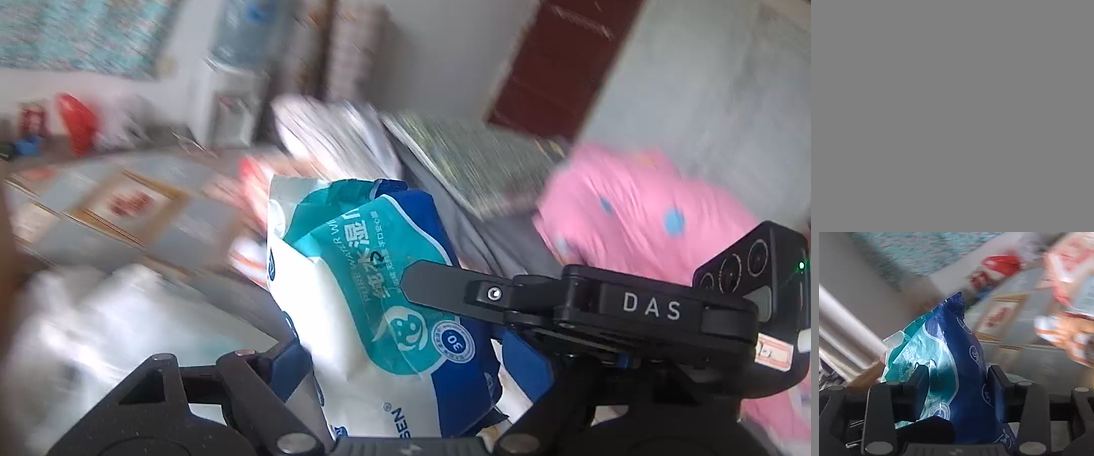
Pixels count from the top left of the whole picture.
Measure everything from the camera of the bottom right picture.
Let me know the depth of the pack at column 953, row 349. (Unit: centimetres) Depth: 12.9 centimetres.
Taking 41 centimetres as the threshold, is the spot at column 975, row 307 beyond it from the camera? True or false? true
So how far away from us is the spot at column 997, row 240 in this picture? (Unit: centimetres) Somewhere near 178.4 centimetres.
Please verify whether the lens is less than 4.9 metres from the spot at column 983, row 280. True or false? true
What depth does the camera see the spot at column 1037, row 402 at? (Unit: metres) 0.087 metres.
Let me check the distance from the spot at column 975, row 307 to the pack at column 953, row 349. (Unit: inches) Close to 22.1 inches.
